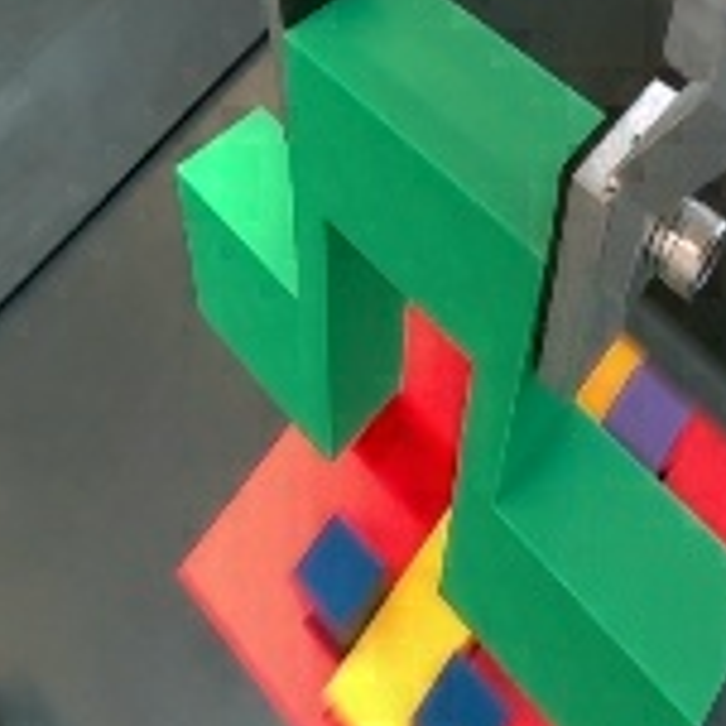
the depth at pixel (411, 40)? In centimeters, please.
Maybe 14.7 centimeters.
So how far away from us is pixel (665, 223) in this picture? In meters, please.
It's about 0.106 meters away.
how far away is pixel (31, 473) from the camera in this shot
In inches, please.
Somewhere near 18.9 inches.
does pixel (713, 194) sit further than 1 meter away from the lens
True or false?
false
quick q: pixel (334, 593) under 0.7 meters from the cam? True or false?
true
